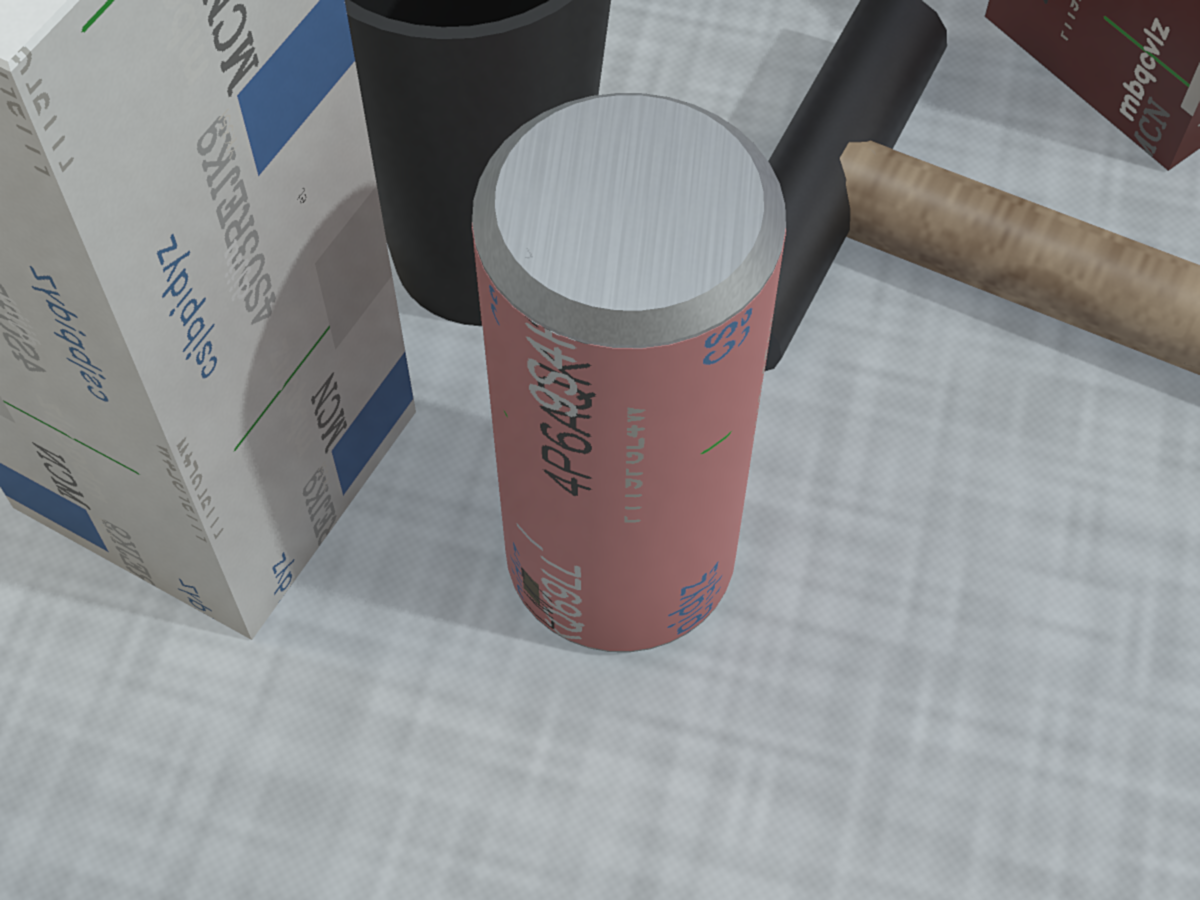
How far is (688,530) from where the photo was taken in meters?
0.351

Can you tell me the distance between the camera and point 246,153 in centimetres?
30.2

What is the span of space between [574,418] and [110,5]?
105 millimetres

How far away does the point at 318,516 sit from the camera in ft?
1.325

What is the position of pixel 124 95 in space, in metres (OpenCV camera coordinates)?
(-0.070, -0.052, 0.262)

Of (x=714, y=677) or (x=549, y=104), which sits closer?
(x=549, y=104)

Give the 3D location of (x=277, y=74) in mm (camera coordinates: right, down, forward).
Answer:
(-54, -63, 299)

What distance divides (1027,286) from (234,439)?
0.197 metres

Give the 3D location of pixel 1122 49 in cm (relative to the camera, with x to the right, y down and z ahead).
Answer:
(13.4, -10.3, 45.5)

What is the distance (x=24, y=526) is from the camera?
16.38 inches

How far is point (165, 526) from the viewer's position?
365 millimetres

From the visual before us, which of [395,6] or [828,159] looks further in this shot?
[828,159]

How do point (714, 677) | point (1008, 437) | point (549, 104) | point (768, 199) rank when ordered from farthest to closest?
point (1008, 437), point (714, 677), point (549, 104), point (768, 199)

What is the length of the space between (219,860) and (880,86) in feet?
0.808

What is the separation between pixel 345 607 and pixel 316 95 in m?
0.135

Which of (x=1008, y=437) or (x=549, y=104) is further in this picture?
(x=1008, y=437)

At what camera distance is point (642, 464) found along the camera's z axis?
32.1cm

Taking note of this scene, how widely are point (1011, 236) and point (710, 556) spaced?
121mm

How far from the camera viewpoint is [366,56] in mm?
352

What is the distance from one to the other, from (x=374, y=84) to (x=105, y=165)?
10.3 cm

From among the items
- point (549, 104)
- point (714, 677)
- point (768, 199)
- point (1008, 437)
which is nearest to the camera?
point (768, 199)

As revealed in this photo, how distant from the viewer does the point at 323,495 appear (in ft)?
1.316

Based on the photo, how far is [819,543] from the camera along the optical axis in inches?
16.30
